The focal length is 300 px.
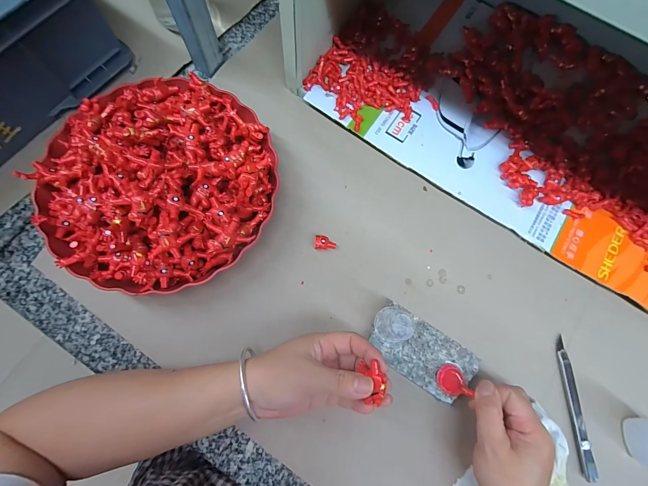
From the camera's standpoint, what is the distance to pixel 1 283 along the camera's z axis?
34.1 centimetres

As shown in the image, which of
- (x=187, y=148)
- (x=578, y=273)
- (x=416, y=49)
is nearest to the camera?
(x=187, y=148)

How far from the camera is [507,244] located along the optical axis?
14.52 inches

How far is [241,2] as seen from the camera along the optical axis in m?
0.452

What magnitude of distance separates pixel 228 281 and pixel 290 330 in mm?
89

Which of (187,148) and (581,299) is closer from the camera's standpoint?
(187,148)

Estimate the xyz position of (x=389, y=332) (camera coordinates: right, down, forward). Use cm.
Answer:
(7.1, 9.6, 32.4)

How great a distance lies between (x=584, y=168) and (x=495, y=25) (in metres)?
0.242

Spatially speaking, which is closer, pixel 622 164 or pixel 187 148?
pixel 187 148

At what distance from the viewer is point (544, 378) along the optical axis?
0.342 meters

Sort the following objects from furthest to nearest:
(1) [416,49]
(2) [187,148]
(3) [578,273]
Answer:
(1) [416,49], (3) [578,273], (2) [187,148]

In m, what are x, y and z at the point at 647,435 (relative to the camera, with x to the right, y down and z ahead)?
(0.335, 0.199, 0.312)

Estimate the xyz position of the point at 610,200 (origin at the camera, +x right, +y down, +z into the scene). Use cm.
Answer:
(35.8, -5.4, 37.6)

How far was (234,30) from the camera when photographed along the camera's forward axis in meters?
0.440

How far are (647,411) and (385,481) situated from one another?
1.072 feet

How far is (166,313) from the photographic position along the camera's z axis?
0.331 m

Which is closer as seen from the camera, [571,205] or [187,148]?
[187,148]

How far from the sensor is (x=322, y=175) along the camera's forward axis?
38.2cm

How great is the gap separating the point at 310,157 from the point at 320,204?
0.063 m

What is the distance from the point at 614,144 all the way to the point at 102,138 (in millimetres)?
606

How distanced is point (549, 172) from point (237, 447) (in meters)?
0.481

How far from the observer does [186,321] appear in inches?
13.00

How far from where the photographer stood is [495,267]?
368mm
